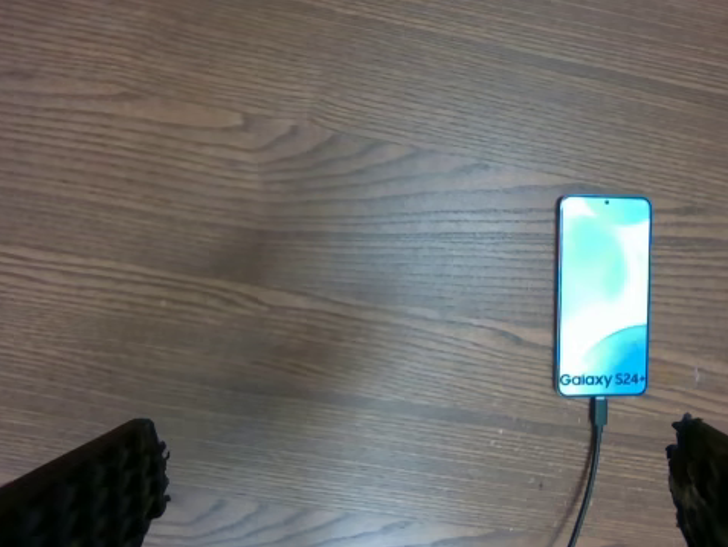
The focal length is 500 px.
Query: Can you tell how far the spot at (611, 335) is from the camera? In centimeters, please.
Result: 37.4
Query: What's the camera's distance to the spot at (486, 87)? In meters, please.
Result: 0.376
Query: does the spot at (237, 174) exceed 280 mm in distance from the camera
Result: yes
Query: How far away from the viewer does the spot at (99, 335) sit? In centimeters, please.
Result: 37.3
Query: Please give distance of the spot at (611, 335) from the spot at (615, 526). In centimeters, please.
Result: 16.0
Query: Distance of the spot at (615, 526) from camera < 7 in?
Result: no
